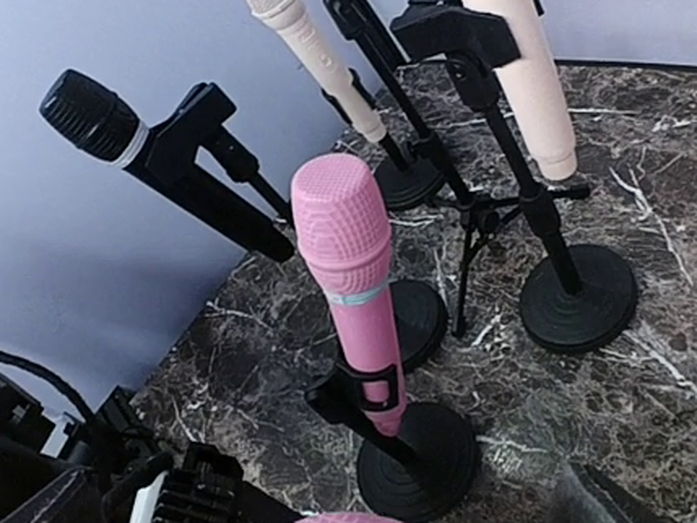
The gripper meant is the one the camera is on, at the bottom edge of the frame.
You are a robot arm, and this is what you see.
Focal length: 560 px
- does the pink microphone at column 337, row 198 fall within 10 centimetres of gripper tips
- no
